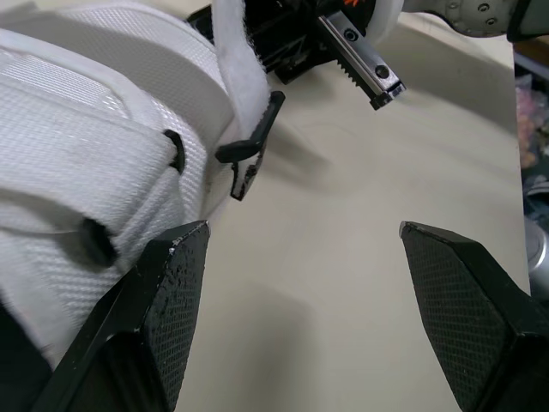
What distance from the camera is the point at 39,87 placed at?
0.254 ft

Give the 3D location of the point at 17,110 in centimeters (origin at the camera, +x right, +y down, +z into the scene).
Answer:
(-5.2, -1.9, 6.6)

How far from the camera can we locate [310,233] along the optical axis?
0.511ft

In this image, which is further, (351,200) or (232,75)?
(351,200)

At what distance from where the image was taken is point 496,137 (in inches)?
8.90

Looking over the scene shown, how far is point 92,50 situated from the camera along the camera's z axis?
0.106 m

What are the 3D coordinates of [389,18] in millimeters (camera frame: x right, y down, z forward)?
(53, -87, 154)

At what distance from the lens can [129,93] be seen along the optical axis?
85mm

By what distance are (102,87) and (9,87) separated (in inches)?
0.82

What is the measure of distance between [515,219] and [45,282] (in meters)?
0.228

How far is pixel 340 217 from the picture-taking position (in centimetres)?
16.4

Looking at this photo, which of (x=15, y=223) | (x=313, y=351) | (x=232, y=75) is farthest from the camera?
(x=313, y=351)

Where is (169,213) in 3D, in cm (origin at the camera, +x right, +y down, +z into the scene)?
(-2.6, 0.2, 8.2)

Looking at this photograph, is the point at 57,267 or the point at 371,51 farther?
the point at 371,51

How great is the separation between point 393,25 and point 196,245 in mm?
142

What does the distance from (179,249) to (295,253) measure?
0.080m

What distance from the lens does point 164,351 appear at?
0.214 ft

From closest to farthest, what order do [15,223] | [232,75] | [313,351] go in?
1. [15,223]
2. [232,75]
3. [313,351]

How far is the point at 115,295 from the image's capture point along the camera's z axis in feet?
0.211

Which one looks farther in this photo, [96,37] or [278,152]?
[278,152]

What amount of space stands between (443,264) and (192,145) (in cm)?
7.3

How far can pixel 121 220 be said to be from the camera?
0.219 feet
